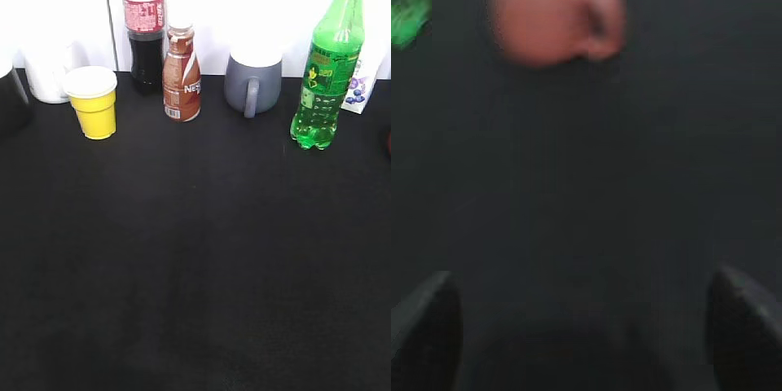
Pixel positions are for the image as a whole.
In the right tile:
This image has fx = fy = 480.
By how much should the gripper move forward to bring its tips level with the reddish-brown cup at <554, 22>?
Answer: about 0.222 m
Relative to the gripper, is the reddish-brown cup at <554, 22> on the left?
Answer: yes
